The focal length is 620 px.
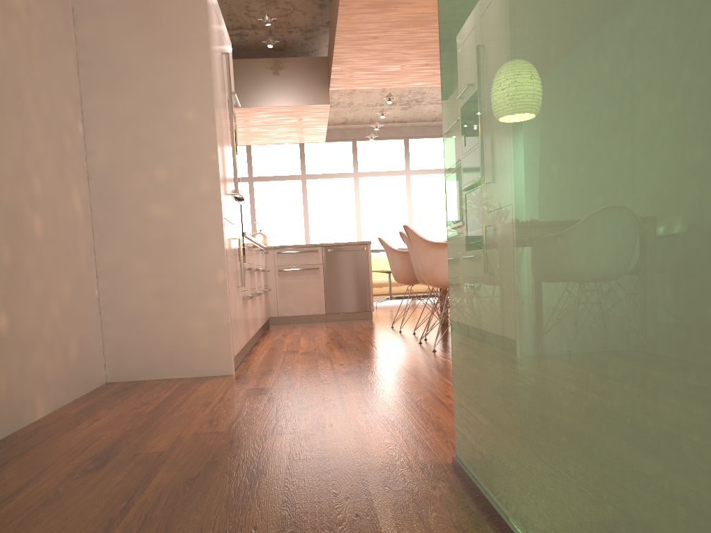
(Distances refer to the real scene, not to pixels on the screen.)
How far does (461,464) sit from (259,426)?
2.97 feet

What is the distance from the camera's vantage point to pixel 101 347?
11.2 feet

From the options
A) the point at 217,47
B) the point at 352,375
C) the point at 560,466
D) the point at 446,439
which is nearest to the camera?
the point at 560,466

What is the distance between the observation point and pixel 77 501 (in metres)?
1.53

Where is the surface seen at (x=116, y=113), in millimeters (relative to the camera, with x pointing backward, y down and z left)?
(-3478, -837, 1317)

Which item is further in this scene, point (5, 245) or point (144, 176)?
point (144, 176)

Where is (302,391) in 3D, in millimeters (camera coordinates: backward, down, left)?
(-2878, 593, 252)

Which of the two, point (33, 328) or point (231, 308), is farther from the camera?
point (231, 308)

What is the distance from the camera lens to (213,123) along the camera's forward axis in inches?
138

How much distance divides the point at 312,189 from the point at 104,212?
28.9 feet

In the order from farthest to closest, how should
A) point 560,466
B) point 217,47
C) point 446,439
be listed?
point 217,47 → point 446,439 → point 560,466

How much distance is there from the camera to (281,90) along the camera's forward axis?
7.76 meters

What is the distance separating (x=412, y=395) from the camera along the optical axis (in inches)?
104

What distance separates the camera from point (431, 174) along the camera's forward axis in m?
12.4

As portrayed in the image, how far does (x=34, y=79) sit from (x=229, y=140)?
1.39 m

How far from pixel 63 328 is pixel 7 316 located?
0.54 meters

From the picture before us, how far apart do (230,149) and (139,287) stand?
1.19 metres

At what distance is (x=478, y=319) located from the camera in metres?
1.40

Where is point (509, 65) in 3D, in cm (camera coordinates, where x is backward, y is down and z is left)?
(-115, -36, -28)

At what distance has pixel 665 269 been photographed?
26.1 inches

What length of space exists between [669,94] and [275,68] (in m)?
7.55

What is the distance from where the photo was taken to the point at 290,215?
1213 centimetres

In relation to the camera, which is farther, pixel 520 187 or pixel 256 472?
pixel 256 472
